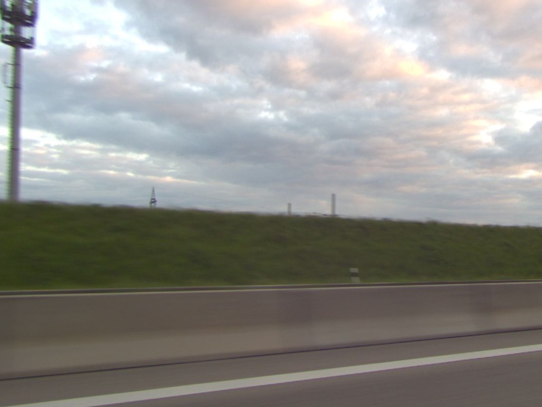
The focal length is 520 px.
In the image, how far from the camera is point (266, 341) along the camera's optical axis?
6.76 metres

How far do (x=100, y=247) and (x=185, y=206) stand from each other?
7.00m

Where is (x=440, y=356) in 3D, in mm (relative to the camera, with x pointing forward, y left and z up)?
(6628, -2291, -1995)

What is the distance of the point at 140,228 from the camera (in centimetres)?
3077

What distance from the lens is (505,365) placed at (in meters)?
6.06

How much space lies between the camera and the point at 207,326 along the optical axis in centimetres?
663

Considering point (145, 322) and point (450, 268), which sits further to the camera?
point (450, 268)

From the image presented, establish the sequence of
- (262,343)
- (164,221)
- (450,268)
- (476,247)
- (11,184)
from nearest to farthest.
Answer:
(262,343)
(164,221)
(450,268)
(476,247)
(11,184)

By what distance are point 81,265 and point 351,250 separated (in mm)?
15997

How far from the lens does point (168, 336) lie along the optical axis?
641 cm

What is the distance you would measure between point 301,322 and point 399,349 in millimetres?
1482

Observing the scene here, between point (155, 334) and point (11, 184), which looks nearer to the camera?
point (155, 334)

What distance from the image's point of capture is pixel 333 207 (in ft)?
191

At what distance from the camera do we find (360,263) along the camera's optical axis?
32530 millimetres

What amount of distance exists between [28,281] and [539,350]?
76.7ft

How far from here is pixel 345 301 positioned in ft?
24.0

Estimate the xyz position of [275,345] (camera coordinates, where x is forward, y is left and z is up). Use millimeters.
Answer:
(6789, -69, -1810)

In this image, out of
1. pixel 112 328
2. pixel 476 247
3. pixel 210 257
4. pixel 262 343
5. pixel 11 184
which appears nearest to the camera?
pixel 112 328

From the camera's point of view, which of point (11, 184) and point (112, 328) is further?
point (11, 184)

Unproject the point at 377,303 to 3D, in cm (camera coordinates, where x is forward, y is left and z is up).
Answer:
(758, -160, -145)

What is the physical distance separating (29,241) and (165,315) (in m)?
23.3

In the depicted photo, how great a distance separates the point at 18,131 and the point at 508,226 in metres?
64.1

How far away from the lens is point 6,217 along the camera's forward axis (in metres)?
29.2
